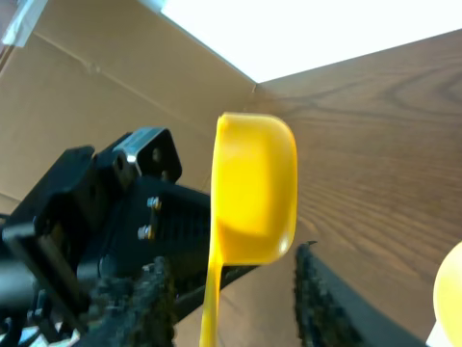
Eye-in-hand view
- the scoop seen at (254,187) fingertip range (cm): 3
